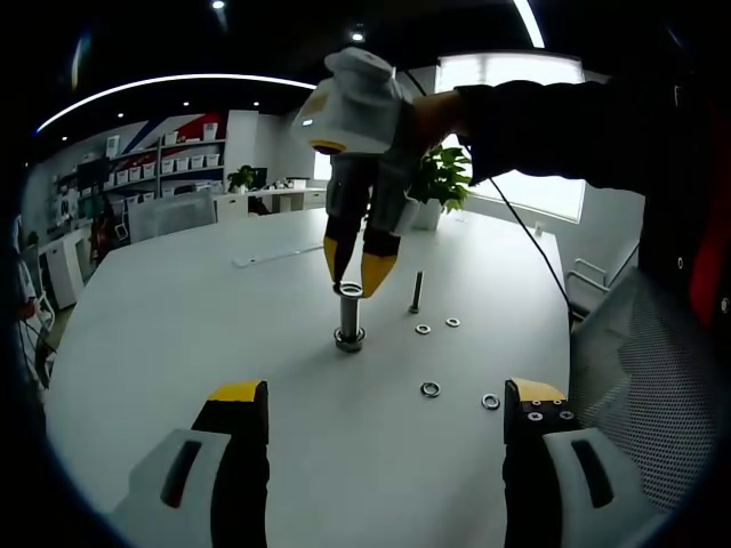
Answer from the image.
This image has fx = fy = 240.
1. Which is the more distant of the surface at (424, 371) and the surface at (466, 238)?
The surface at (466, 238) is farther.
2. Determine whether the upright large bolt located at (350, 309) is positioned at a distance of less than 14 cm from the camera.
no
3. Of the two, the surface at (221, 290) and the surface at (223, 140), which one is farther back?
The surface at (223, 140), by depth.
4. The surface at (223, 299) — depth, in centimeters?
It's 31.8 cm away.
